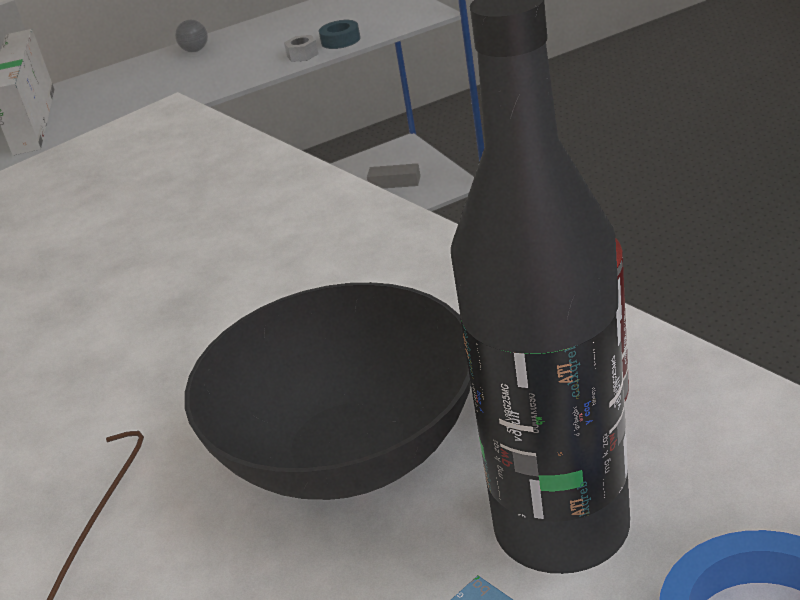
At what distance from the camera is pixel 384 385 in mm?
717

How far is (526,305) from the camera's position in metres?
0.48

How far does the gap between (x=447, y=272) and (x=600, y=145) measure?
209.3 centimetres

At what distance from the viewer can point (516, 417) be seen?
20.51 inches

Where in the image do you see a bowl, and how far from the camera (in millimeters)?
(331, 389), 724 millimeters

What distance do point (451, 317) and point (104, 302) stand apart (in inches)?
13.05

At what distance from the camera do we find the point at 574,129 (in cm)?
292.5

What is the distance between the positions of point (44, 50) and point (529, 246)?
2420 millimetres

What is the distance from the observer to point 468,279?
0.49 m

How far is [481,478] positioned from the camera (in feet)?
2.12

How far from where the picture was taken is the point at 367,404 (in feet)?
2.33

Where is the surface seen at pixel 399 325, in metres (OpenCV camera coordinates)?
(0.000, 0.017, 0.717)

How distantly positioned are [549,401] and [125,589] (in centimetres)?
27.7

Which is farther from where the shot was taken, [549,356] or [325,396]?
[325,396]

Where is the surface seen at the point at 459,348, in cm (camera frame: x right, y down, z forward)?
(3.7, 3.0, 67.2)

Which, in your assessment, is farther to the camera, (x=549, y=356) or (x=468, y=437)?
(x=468, y=437)

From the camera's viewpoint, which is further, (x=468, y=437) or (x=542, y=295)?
(x=468, y=437)

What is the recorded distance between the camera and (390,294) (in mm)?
714
